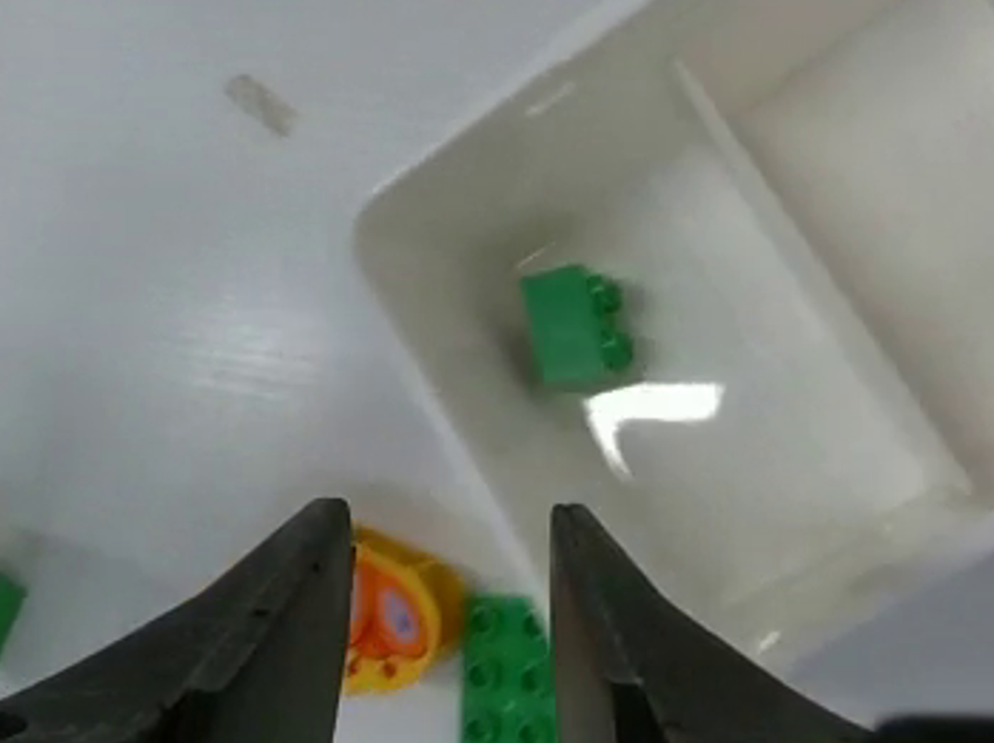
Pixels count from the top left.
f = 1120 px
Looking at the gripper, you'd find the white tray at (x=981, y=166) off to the right in this shot.
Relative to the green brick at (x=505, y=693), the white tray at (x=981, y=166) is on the right in the image.
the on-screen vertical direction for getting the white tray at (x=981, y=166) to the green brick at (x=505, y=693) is down
